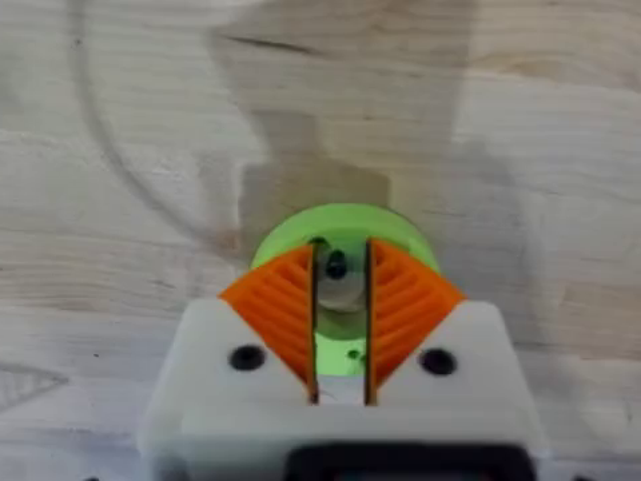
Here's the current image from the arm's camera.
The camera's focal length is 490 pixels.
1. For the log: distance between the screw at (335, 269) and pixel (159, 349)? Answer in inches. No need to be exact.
Approx. 4 in
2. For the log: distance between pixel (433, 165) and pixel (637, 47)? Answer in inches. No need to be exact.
Approx. 3 in
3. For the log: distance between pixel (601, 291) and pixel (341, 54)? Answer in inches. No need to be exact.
Approx. 7 in
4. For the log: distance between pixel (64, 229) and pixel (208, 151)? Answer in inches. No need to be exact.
Approx. 3 in
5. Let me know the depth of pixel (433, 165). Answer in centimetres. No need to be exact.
Approx. 20 cm
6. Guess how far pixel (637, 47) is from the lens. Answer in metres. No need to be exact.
Approx. 0.18 m
